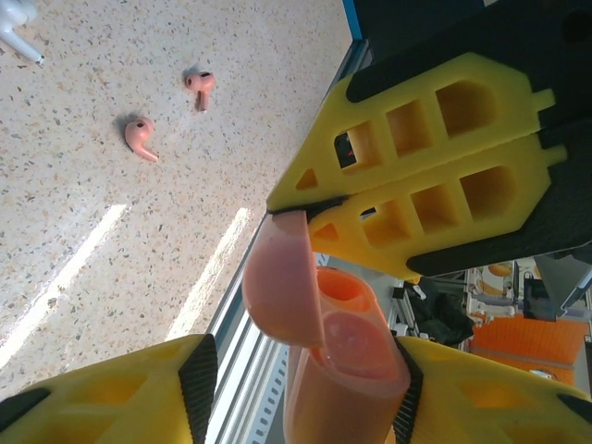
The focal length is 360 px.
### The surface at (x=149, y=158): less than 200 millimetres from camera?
no

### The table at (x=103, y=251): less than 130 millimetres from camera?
no

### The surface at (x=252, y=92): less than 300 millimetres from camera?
no

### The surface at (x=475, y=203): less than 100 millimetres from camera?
yes

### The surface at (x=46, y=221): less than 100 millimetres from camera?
no

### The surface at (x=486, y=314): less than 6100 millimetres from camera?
yes

